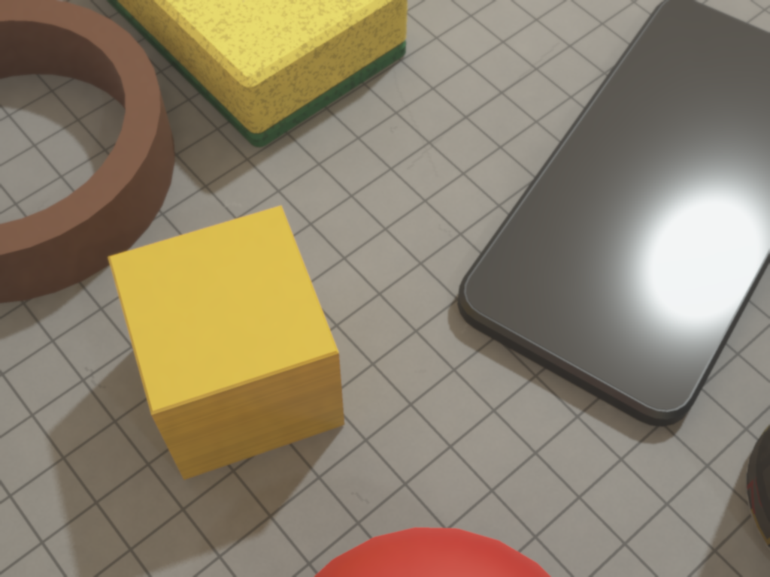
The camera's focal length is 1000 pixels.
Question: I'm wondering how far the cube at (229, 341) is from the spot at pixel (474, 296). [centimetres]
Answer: about 7.7 cm

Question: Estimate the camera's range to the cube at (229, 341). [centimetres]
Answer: about 22.8 cm

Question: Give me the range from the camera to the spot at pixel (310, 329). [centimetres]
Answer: about 23.0 cm

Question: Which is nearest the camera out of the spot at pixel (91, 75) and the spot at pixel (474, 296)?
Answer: the spot at pixel (474, 296)

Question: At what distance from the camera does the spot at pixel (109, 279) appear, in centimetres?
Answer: about 28.7 cm

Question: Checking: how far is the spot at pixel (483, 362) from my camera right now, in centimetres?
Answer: about 27.5 cm

